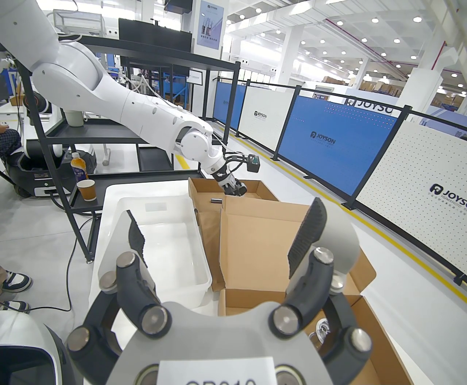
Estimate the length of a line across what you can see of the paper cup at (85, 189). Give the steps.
True size ≈ 13.1 cm
Edges: (85, 179), (87, 201)
Size in pixels = √((87 - 85)² + (201 - 179)²) = 22 px
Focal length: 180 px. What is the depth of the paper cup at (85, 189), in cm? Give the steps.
Distance = focal length · true size / size in pixels = 180 · 13.1 / 22 = 107.2 cm
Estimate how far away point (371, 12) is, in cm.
274.1
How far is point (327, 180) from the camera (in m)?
2.24
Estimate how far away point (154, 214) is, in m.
0.53
